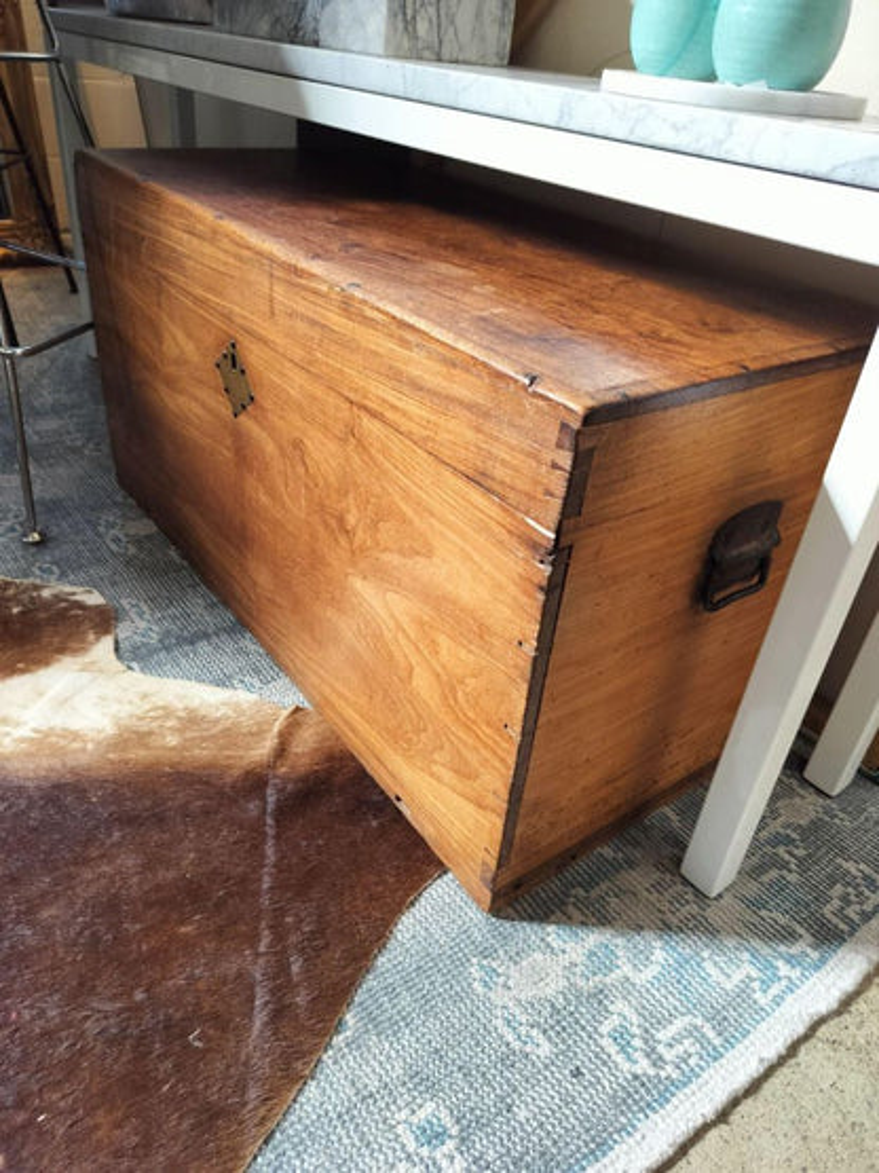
The camera is separated from the brass keyhole plate at x=235, y=379 by 1.4 metres.
The real-world distance between the brass keyhole plate at x=235, y=379 and the spot at x=829, y=594 is approximately 0.7 metres.
The distance from the spot at x=491, y=671 to the spot at x=662, y=960 is 0.4 metres.
Comparing how far the spot at x=309, y=719 and the spot at x=662, y=960 are from the camera, the nearer is the spot at x=662, y=960.
The z-distance from the camera to the spot at x=491, y=671 is 1.1 metres.
The spot at x=829, y=594 has a depth from the camera of 1.1 metres.
